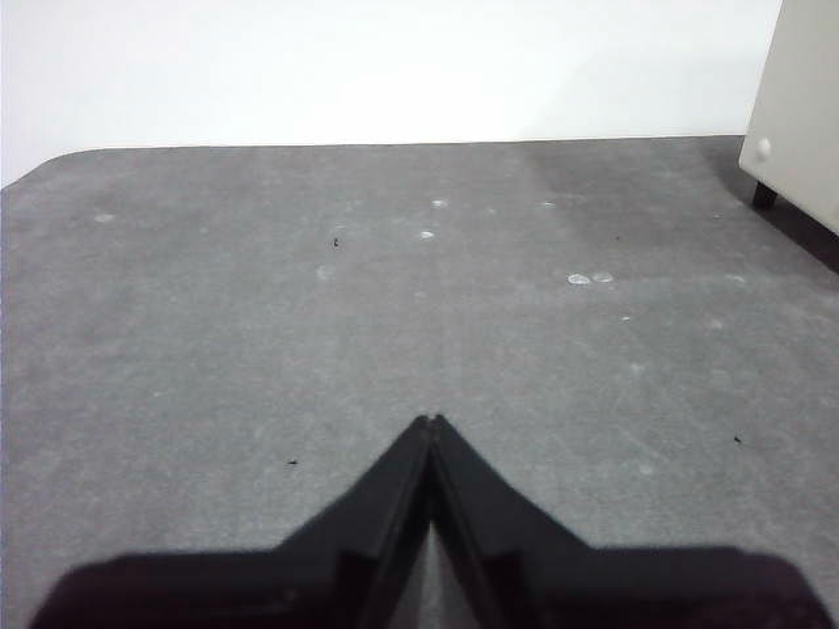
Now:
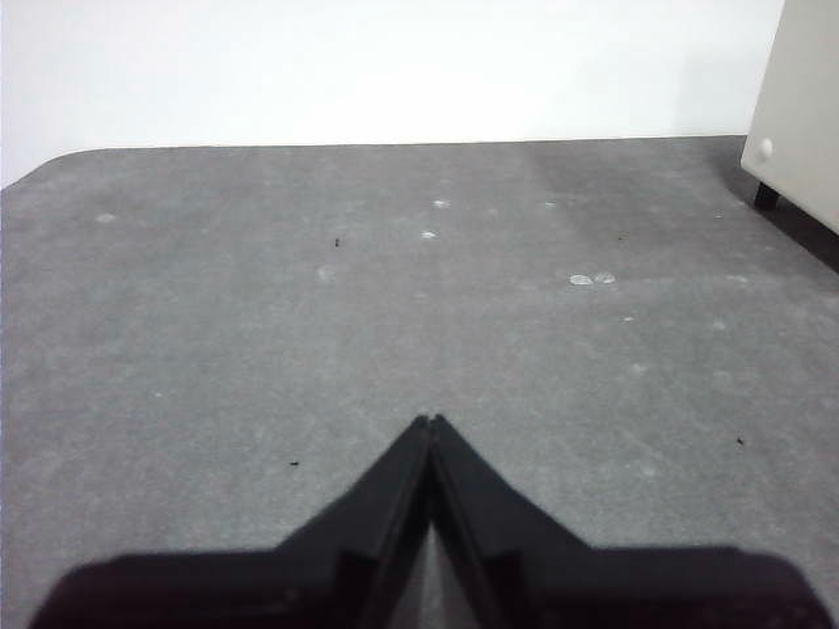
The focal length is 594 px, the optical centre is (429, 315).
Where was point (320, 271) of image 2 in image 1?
[319, 271]
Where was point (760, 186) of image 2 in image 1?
[759, 186]
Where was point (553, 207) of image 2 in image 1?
[552, 207]
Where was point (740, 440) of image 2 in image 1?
[737, 439]
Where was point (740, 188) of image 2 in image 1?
[737, 187]
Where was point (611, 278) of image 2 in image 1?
[609, 277]
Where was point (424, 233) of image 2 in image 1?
[422, 233]
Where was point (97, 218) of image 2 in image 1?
[96, 218]
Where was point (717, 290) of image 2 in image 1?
[715, 289]
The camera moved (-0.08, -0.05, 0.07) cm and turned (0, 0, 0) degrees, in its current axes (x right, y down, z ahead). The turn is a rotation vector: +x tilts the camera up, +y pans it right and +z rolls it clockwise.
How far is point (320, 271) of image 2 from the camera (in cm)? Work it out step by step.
Same point in image 1: (319, 271)
Lens distortion: small
Corrected for the turn = (319, 271) rotated by (0, 0, 0) degrees = (319, 271)
Disparity in x = 319 − 320 = -1 px, too small to triangulate
Depth by eye ≈ 44.9 cm
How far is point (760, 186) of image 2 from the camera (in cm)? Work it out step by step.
Same point in image 1: (759, 186)
Lens distortion: small
Corrected for the turn = (759, 186) rotated by (0, 0, 0) degrees = (759, 186)
Disparity in x = 759 − 760 = -1 px, too small to triangulate
Depth by eye ≈ 54.2 cm
